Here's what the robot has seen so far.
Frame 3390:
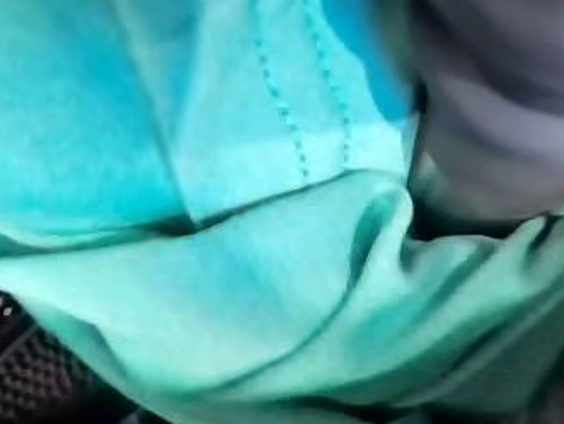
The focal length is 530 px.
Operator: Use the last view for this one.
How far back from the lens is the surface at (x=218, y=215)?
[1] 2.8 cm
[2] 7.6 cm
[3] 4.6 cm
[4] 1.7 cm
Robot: 2
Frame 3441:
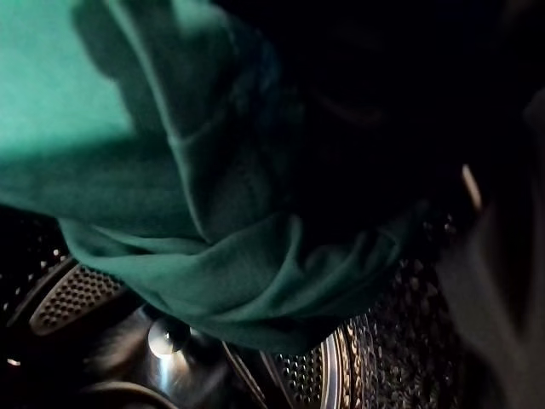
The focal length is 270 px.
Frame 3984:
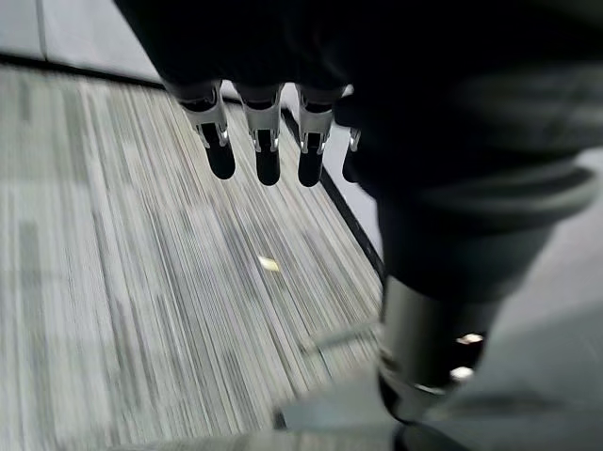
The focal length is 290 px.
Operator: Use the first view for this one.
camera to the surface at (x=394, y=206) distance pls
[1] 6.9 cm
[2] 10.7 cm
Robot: 1
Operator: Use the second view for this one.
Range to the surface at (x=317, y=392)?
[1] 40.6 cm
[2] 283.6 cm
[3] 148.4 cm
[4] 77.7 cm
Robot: 1
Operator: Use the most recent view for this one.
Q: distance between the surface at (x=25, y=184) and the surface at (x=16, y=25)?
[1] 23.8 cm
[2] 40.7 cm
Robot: 2
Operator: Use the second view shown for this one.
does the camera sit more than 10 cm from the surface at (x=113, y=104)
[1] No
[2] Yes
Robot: 1
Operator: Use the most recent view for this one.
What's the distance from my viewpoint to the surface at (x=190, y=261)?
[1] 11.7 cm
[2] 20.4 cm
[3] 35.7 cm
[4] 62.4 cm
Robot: 4
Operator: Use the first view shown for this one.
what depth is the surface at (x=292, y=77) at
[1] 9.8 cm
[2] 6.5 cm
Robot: 2
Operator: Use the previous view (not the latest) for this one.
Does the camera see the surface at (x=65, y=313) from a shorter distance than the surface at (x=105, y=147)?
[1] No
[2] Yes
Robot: 1
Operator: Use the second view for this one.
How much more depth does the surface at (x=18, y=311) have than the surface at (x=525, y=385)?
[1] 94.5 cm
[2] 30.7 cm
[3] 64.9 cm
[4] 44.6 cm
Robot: 2
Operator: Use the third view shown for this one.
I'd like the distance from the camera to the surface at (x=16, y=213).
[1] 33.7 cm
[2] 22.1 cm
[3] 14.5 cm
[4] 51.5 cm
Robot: 4
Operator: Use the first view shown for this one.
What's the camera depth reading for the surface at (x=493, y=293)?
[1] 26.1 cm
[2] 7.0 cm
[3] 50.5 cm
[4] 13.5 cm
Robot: 2
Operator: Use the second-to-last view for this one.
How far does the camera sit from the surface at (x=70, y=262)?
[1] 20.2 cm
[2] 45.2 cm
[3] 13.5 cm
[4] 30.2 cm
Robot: 2
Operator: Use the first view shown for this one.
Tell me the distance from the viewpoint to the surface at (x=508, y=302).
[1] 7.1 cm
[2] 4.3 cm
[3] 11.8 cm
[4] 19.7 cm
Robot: 1
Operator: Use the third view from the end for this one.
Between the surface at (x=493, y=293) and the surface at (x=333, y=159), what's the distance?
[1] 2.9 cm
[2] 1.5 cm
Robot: 1
